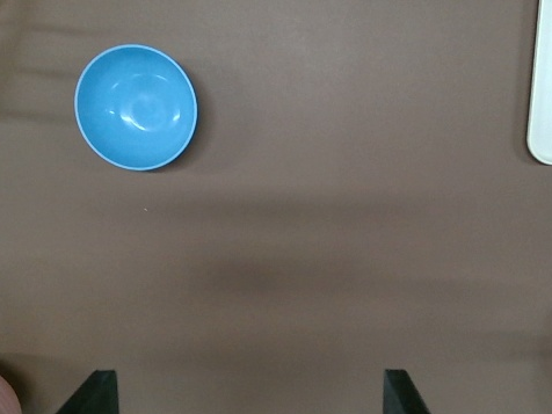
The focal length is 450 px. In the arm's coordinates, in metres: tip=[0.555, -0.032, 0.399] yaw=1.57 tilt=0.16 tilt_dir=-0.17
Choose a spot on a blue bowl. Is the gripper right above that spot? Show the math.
Blue bowl: at (136, 104)
Spot straight below the gripper: (281, 179)
Error right in the picture ≈ -0.170 m
Error up in the picture ≈ 0.094 m
Picture right, in the arm's axes = (cos(yaw), sin(yaw)) = (cos(1.57), sin(1.57)) = (0.001, 1.000)
Picture up, in the arm's axes = (-sin(yaw), cos(yaw)) = (-1.000, 0.001)
Move = error right · picture right + error up · picture up = -0.170 · (0.001, 1.000) + 0.094 · (-1.000, 0.001) = (-0.094, -0.170) m
Target = tip + move = (0.555, -0.032) + (-0.094, -0.170) = (0.461, -0.202) m
Length of the move = √((-0.094)² + (-0.170)²) = 0.194 m
Lined up (within 0.02 m)? 0.194 ≥ 0.02, so no
